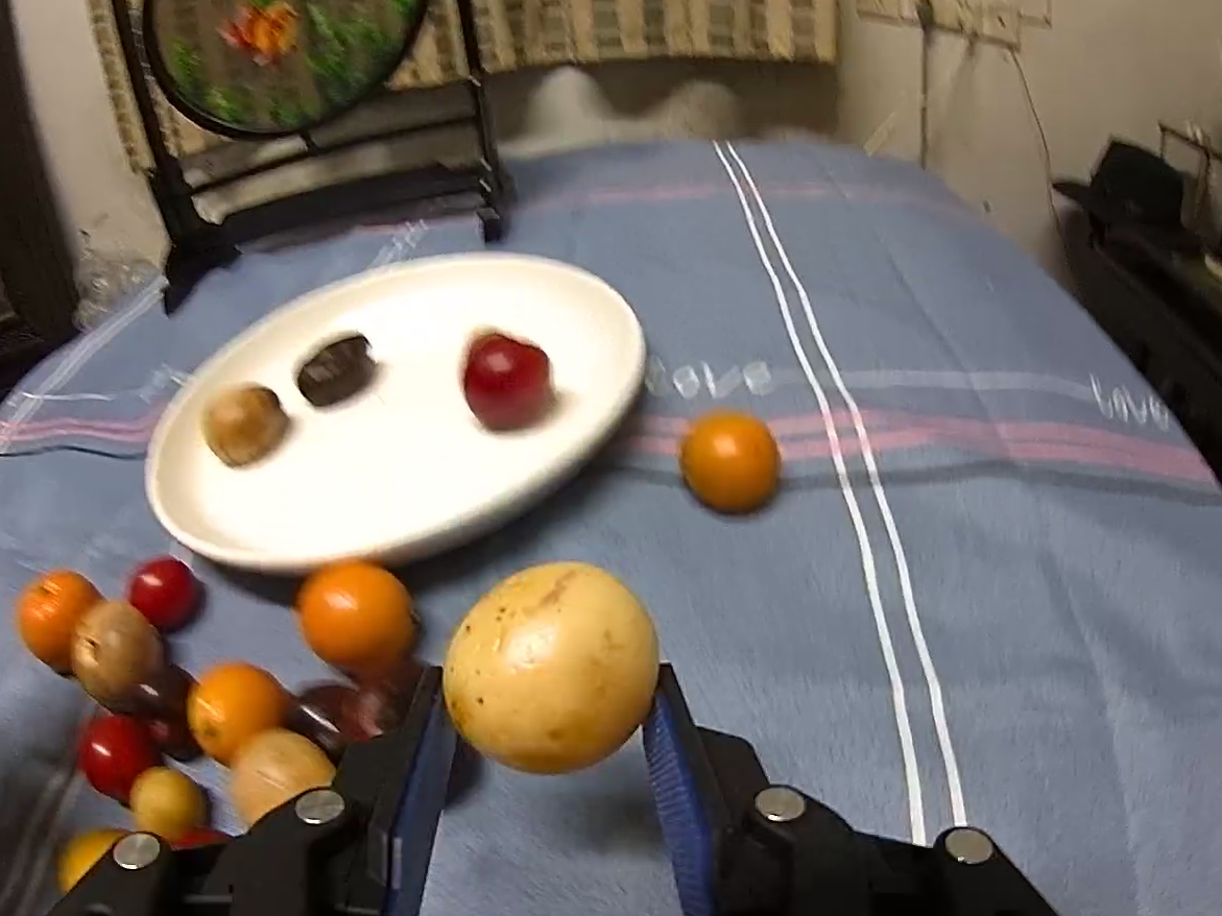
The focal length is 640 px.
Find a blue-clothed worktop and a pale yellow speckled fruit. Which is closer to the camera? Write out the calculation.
Blue-clothed worktop: at (1032, 677), depth ≈ 16.7 cm
Pale yellow speckled fruit: at (552, 667), depth ≈ 9.5 cm
Compare the depths: 9.5 < 16.7
Answer: pale yellow speckled fruit
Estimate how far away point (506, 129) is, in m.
1.04
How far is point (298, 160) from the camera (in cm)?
50.6
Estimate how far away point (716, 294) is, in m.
0.36
